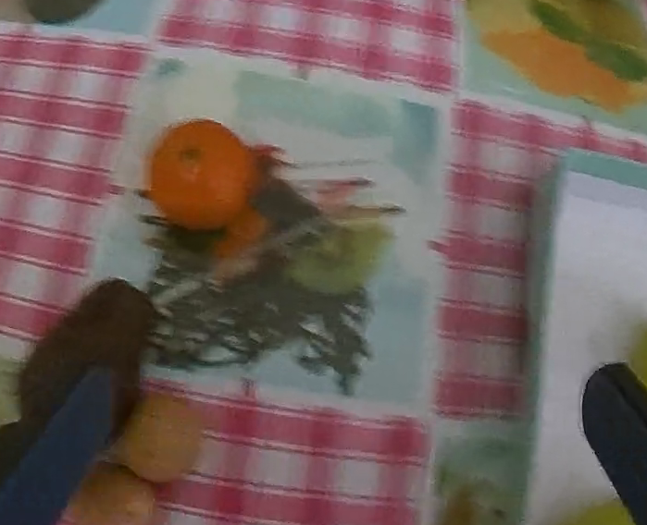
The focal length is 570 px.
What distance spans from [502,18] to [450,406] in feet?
0.57

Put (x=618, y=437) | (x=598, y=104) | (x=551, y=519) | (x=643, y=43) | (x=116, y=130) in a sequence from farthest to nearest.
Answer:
1. (x=643, y=43)
2. (x=598, y=104)
3. (x=116, y=130)
4. (x=551, y=519)
5. (x=618, y=437)

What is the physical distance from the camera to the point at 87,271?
0.18 meters

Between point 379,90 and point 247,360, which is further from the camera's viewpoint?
point 379,90

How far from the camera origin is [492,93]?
220mm

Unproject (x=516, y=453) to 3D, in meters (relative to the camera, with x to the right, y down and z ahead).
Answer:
(0.067, 0.069, 0.186)

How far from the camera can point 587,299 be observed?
0.656 feet

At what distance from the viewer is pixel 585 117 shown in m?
0.22

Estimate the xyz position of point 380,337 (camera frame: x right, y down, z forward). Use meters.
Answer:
(0.019, 0.026, 0.192)

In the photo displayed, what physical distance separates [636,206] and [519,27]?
98mm

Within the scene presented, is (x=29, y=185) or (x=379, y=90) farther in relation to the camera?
(x=379, y=90)

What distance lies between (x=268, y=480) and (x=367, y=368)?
0.05 meters

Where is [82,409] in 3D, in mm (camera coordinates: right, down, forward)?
(-45, 28, 98)

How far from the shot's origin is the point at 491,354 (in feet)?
0.64

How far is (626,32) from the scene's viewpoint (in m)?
0.25

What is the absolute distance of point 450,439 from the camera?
184mm

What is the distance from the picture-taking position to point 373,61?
0.22 metres

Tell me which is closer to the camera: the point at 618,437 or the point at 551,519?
the point at 618,437

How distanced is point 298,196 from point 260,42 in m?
0.07

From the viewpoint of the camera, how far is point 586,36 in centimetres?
24.1

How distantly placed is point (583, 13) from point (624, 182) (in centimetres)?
10.9

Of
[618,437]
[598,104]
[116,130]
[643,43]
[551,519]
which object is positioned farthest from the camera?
[643,43]

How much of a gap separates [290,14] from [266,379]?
14.6 cm
